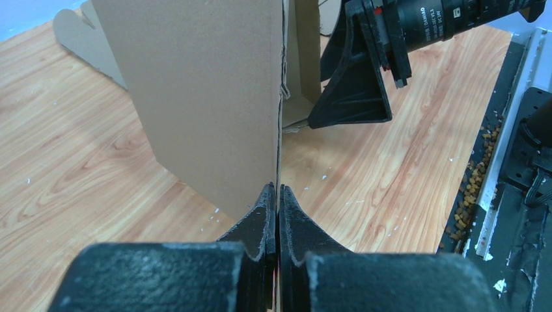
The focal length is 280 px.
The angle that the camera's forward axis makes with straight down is 35°.
